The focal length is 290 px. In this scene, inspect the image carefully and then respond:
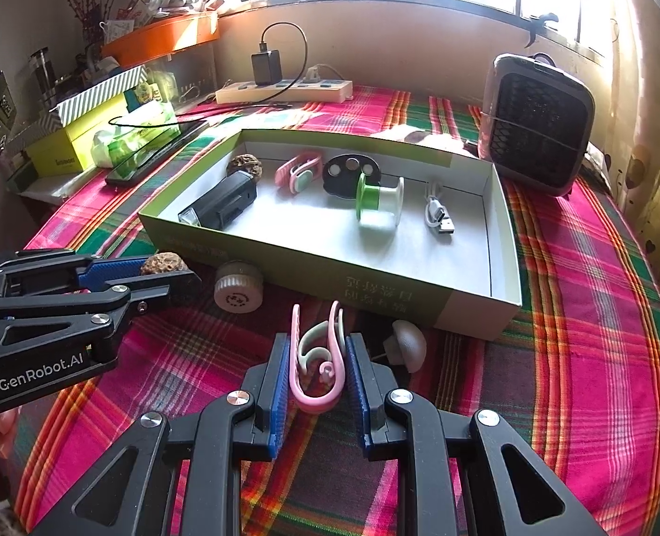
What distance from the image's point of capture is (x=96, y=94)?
28.5 centimetres

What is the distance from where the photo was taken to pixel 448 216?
19.1cm

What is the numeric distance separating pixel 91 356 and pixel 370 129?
1.141ft

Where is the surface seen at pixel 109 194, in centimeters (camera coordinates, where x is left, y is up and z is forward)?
(26.4, 9.0, 26.6)

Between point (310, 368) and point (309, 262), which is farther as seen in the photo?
point (309, 262)

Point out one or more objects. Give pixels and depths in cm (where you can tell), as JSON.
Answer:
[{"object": "round white cap", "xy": [239, 287], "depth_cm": 14.1}, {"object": "power strip", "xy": [285, 89], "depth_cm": 41.0}, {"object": "grey mushroom-shaped knob", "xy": [407, 342], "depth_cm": 12.2}, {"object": "white cable", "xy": [440, 211]}, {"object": "pink clip", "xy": [318, 363], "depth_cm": 11.6}, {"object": "small fan heater", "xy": [536, 124], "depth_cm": 19.4}]

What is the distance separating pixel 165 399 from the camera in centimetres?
12.3

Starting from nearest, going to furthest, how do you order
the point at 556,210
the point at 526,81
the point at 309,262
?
the point at 309,262 < the point at 526,81 < the point at 556,210

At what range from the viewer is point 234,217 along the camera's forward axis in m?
0.206

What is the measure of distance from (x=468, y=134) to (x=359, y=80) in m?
0.294

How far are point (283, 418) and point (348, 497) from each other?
2.22 inches

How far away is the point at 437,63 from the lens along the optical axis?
428 mm

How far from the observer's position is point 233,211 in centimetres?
20.2

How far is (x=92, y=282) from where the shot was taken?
0.368ft

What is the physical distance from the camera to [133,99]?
46.6 cm

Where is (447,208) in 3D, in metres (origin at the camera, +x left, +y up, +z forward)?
(-0.094, 0.047, 0.214)

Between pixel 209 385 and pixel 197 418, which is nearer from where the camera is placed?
pixel 197 418

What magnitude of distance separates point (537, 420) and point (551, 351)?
46 mm
